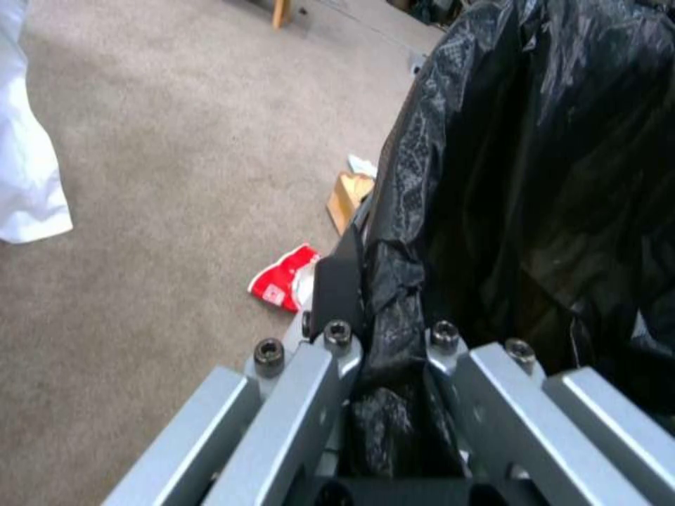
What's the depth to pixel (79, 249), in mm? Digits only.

553

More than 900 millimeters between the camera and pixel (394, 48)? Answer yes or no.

Yes.

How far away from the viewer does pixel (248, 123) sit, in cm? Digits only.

98.4

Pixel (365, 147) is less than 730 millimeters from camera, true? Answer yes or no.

No.

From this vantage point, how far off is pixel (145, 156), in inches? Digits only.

29.3

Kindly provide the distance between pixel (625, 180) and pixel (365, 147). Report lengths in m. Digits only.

1.010

